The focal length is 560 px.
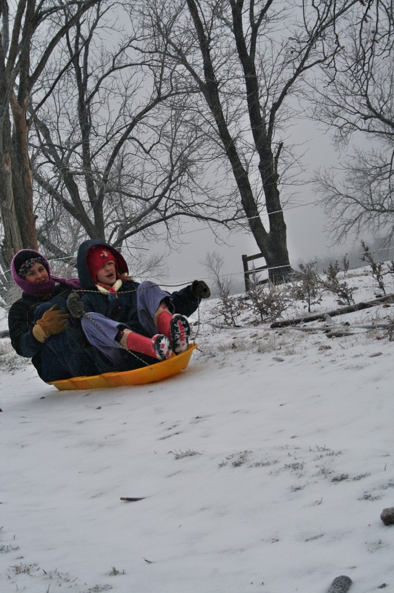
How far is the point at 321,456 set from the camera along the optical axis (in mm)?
2170

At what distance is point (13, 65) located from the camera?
364 inches

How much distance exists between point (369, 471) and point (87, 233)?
13.7 m

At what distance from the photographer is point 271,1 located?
13195 mm

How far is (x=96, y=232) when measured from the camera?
13.8 m

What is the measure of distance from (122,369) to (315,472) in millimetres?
3104

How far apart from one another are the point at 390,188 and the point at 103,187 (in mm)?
8037

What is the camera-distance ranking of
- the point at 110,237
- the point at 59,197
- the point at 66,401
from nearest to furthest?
1. the point at 66,401
2. the point at 59,197
3. the point at 110,237

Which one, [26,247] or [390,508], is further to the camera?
[26,247]

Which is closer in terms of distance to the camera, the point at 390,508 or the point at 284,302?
the point at 390,508

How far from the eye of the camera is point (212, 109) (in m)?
12.1

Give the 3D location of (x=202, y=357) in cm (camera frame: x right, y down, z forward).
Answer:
(5, 60, 554)

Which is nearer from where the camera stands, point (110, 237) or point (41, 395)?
point (41, 395)

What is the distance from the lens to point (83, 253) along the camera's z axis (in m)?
5.11

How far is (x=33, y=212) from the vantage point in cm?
958

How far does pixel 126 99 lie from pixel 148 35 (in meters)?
1.52

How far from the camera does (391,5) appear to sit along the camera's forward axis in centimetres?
414

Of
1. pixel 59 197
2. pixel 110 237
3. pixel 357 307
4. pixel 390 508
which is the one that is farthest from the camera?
pixel 110 237

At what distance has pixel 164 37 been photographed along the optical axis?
39.7ft

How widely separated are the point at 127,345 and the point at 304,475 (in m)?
2.73

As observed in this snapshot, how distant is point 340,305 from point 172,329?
2895 millimetres

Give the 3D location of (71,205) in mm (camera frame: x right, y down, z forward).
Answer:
(-3113, -2259, 13883)

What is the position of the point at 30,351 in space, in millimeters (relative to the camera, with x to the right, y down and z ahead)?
(-1527, 503, 5148)
